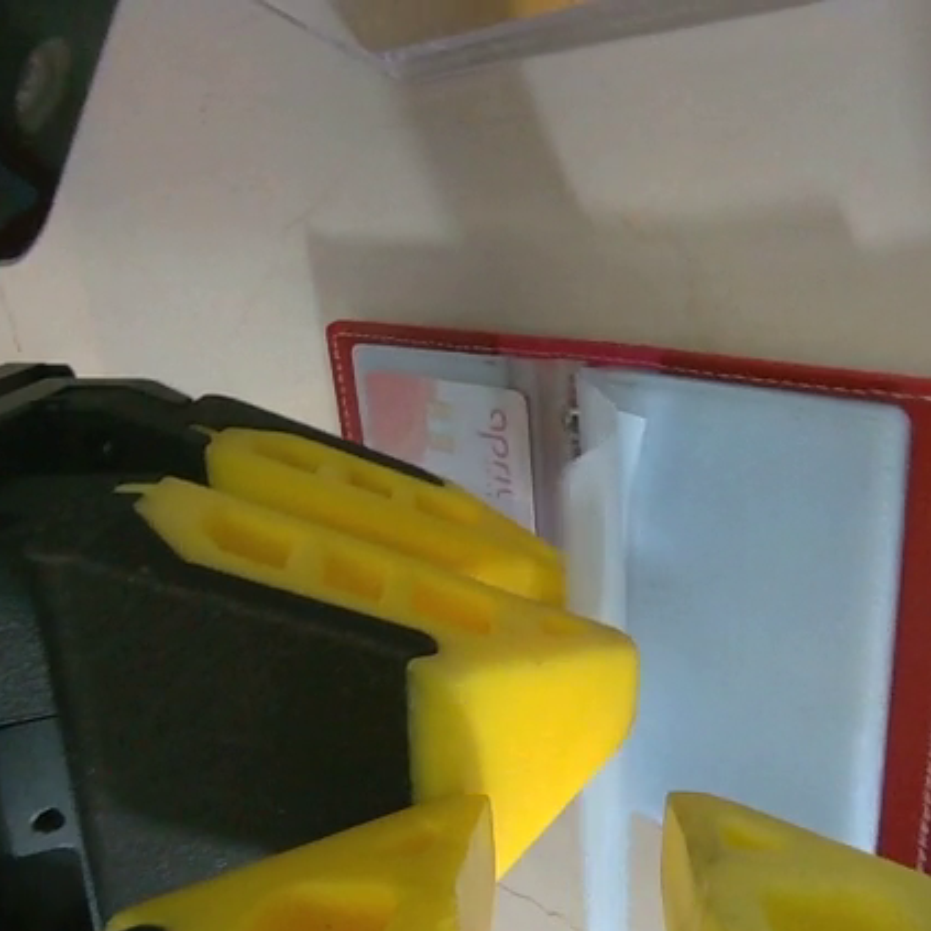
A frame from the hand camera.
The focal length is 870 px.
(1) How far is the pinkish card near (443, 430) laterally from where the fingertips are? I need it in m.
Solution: left: 0.029 meters
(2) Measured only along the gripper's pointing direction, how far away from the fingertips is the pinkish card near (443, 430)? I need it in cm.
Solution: 11.1 centimeters
